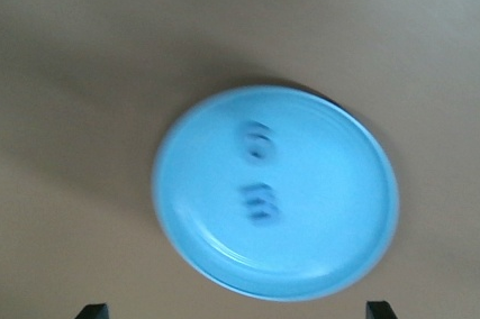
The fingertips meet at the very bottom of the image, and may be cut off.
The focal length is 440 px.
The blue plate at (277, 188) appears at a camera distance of 369 mm.
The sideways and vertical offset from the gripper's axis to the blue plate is 21 mm right and 4 mm up.
